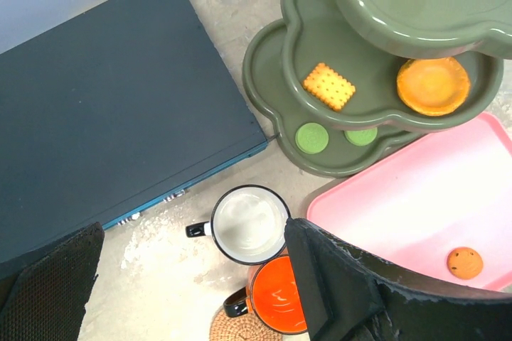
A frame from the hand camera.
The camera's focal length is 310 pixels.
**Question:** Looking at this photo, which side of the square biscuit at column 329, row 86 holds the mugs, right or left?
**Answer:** left

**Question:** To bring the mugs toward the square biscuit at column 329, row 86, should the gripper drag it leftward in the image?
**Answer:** no

